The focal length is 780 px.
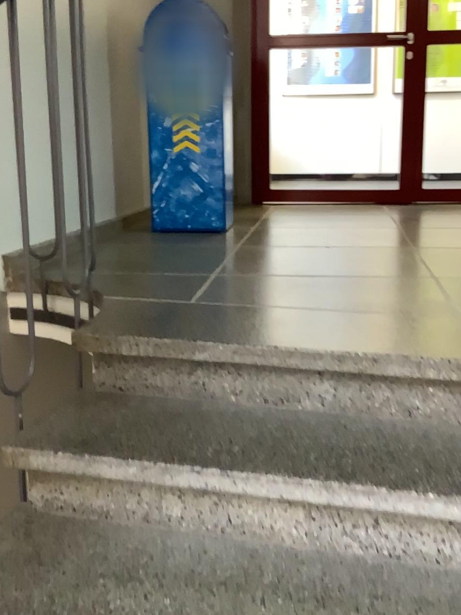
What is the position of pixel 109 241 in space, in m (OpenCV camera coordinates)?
(-0.52, -0.28, 3.34)

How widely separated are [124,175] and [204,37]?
0.75 m

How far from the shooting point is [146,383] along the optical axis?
1907 mm

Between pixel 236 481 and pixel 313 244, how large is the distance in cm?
173

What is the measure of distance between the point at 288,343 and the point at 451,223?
218 centimetres

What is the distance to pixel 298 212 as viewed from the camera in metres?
4.25

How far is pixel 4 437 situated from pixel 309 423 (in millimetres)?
1242

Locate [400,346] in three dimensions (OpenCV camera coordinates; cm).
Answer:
(38, 9, 175)

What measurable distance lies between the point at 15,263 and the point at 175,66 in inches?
54.7

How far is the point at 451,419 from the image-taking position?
1655mm

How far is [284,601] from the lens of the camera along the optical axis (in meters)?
1.37

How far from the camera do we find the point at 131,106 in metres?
3.75

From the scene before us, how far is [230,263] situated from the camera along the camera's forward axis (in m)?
2.79

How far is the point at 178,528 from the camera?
1.61m

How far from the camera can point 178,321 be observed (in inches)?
78.7

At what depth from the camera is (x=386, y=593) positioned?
4.52 ft

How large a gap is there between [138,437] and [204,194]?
2156 mm

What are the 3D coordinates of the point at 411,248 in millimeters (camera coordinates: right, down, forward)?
(698, -227, 2977)
